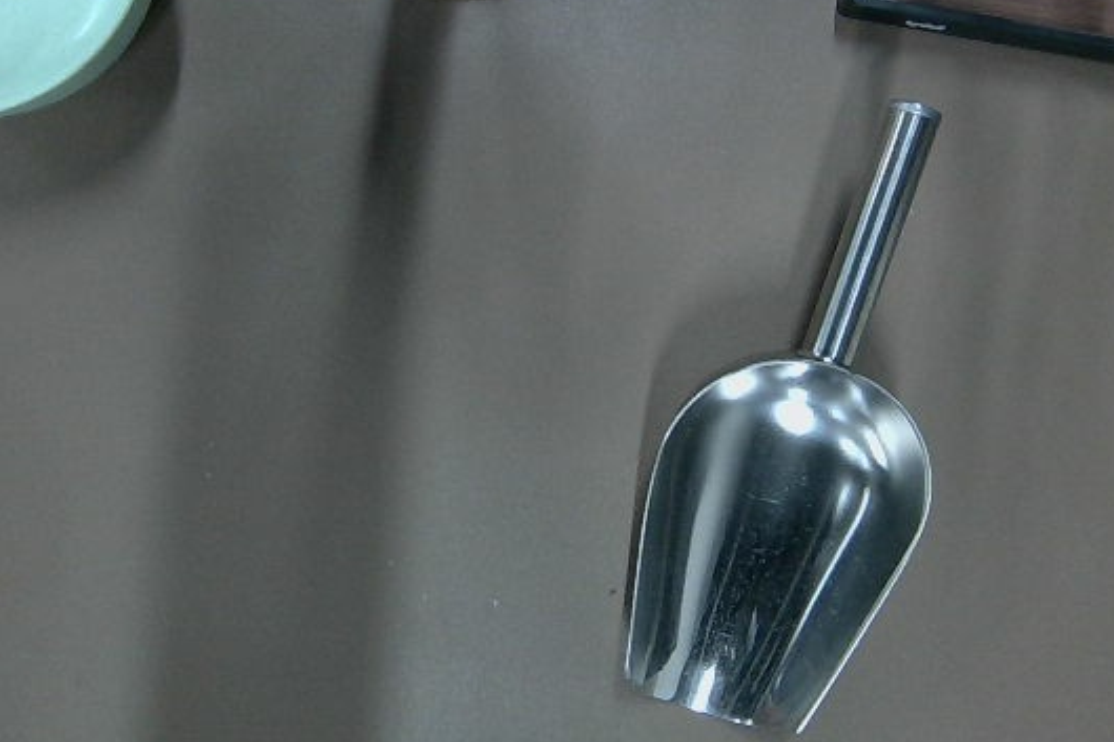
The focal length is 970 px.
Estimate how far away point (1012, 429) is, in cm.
38.4
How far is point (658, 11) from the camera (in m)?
0.387
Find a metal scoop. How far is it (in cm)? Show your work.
Position in the image: (785, 507)
Edge pixels: (738, 371), (927, 480)
Span in the image = √((927 - 738)² + (480 - 371)²) = 218 px
True span ≈ 7.7 cm
Distance = focal length · true span / span in the image = 970 · 7.7 / 218 = 34.3 cm
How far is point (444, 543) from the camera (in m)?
0.376
